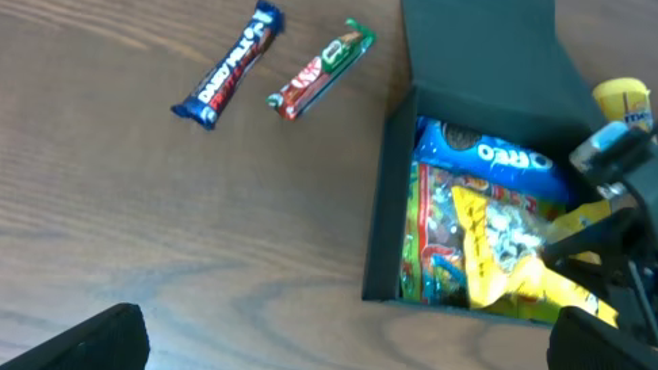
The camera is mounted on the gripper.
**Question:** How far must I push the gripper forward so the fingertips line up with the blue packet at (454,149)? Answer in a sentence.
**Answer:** Measured along the approach axis, the fingertips are short of the blue packet at (454,149) by 30.2 cm.

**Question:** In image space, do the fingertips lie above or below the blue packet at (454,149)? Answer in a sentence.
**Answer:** The fingertips appear below the blue packet at (454,149) in the picture.

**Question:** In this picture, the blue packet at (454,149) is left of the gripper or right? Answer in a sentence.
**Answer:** With respect to the fingers, the blue packet at (454,149) is located on the right.

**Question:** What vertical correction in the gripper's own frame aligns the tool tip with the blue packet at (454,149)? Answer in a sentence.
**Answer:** The gripper's vertical error to the blue packet at (454,149), expressed in its own frame, is 8.7 cm down.

